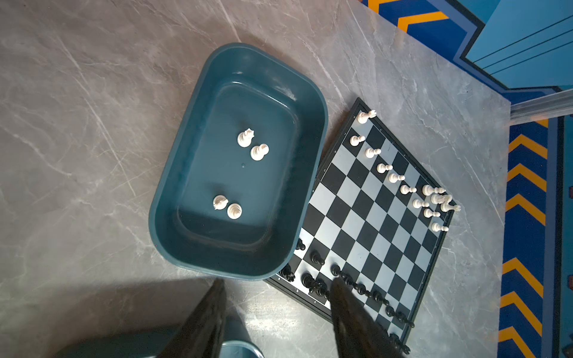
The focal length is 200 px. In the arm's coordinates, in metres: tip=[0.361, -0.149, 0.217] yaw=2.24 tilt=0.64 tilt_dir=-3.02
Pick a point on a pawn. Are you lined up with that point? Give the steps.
Pawn: at (355, 139)
Where the gripper would land if lowered straight down: (225, 225)
Error right in the image ≈ 0.205 m
Error up in the image ≈ 0.122 m
Image right, in the arm's axes = (cos(yaw), sin(yaw)) = (cos(2.24), sin(2.24)) = (-0.620, 0.784)
Image up, in the arm's axes = (-sin(yaw), cos(yaw)) = (-0.784, -0.620)
Move = error right * image right + error up * image up = 0.205 * (-0.620, 0.784) + 0.122 * (-0.784, -0.620) = (-0.223, 0.085) m
Target = tip + move = (0.361, -0.149) + (-0.223, 0.085) = (0.138, -0.064) m
Length of the move = sqrt((-0.223)^2 + 0.085^2) = 0.239 m
Lined up (within 0.02 m)? 0.239 >= 0.02, so no
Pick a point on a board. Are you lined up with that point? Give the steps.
Board: at (365, 229)
Where the gripper would land if lowered straight down: (225, 225)
Error right in the image ≈ 0.229 m
Error up in the image ≈ -0.018 m
Image right, in the arm's axes = (cos(yaw), sin(yaw)) = (cos(2.24), sin(2.24)) = (-0.620, 0.784)
Image up, in the arm's axes = (-sin(yaw), cos(yaw)) = (-0.784, -0.620)
Move = error right * image right + error up * image up = 0.229 * (-0.620, 0.784) + (-0.018) * (-0.784, -0.620) = (-0.128, 0.191) m
Target = tip + move = (0.361, -0.149) + (-0.128, 0.191) = (0.233, 0.042) m
Length of the move = sqrt((-0.128)^2 + 0.191^2) = 0.230 m
Lined up (within 0.02 m)? 0.230 >= 0.02, so no
